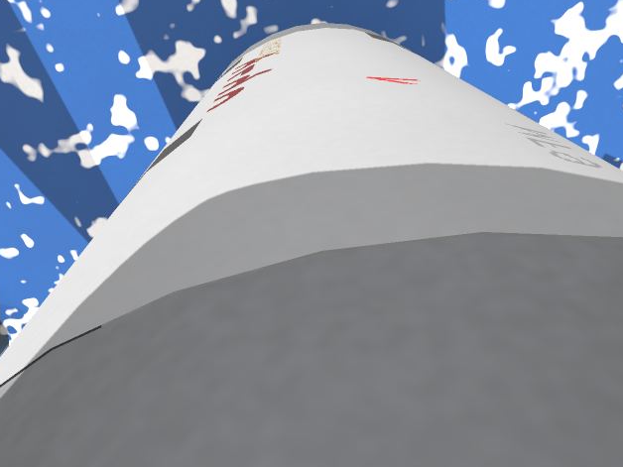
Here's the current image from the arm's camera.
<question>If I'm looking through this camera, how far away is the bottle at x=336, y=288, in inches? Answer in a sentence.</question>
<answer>From where the picture was taken, the bottle at x=336, y=288 is about 0.6 in away.</answer>
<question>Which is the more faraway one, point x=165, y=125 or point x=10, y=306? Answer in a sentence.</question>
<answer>As for point x=165, y=125 and point x=10, y=306, the farther away is point x=10, y=306.</answer>
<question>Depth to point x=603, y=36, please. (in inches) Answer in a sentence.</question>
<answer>From the viewpoint of this photo, point x=603, y=36 is 4.4 in away.</answer>
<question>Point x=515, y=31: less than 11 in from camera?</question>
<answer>Yes</answer>
